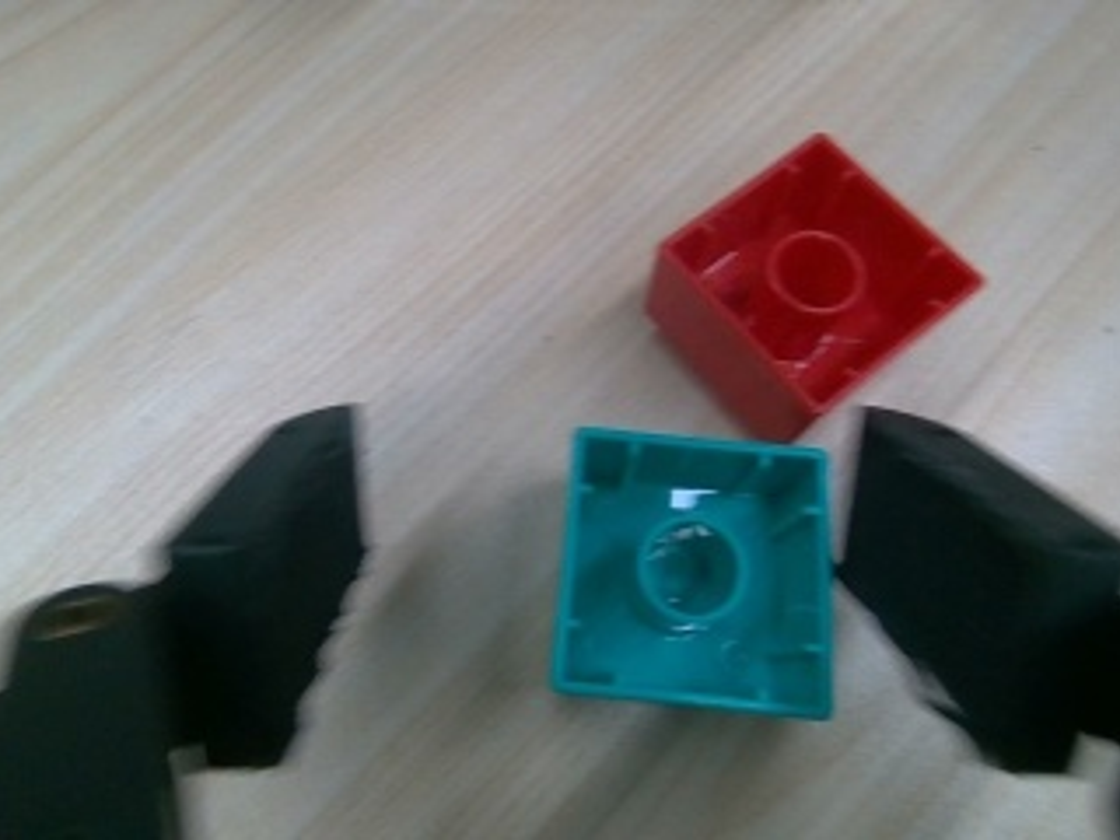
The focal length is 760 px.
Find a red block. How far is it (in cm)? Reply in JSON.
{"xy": [803, 278], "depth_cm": 10.8}
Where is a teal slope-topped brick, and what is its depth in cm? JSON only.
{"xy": [694, 579], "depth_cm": 9.9}
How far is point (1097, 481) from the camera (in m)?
0.116
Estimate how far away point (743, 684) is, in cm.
9.6
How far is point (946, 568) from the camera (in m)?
0.074
